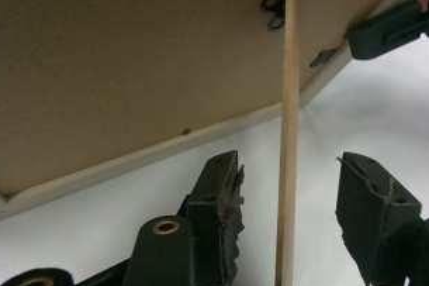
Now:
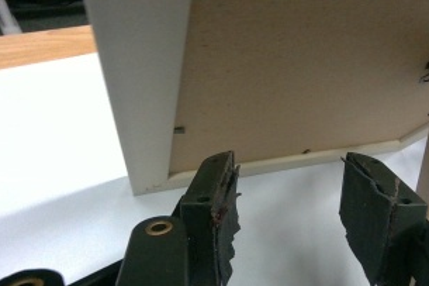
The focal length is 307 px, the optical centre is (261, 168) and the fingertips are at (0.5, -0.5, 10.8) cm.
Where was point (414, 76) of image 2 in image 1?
[254, 23]
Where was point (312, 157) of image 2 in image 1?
[197, 136]
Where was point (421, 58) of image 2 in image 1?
out of view
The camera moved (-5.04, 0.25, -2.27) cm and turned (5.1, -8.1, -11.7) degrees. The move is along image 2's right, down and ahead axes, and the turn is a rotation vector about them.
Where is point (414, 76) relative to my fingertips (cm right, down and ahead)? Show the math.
In image 1: (254, 23)
Lens distortion: small
Without the rotation = (254, 23) rotated by (-5.1, 8.1, 11.7) degrees = (323, 59)
Shift in x = 323 − 414 = -91 px
Pixels from centre = 323 − 261 = 62 px
Depth = (focal length × move right − pixels from centre × move ahead) / shift = (307 × (-5.04) − 62 × (-2.27)) / (-91) = (-1547.28 − (-140.74)) / (-91) = -1406.54 / (-91) = 15.5 cm
Right of the camera = (x − centre x) × depth / focal length = (414 − 261) × 15.5 / 307 = 7.7 cm
Down from the camera = (y − centre y) × depth / focal length = (76 − 168) × 15.5 / 307 = -4.6 cm
Offset = (right, down, depth) − fingertips = (7.7, -4.6, 15.5) − (0.5, -0.5, 10.8) = (7.2, -4.1, 4.7) cm
Would closing now pinch that exact spot? no
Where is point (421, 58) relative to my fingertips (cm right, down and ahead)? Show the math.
In image 1: out of view, so can't triangulate
Depth by eye ≈ 14.5 cm
Right of the camera = (x − centre x) × depth / focal length = (421 − 261) × 14.5 / 307 = 7.6 cm
Down from the camera = (y − centre y) × depth / focal length = (58 − 168) × 14.5 / 307 = -5.2 cm
Offset = (right, down, depth) − fingertips = (7.6, -5.2, 14.5) − (0.5, -0.5, 10.8) = (7.1, -4.7, 3.7) cm
Would closing now pinch that exact spot? no
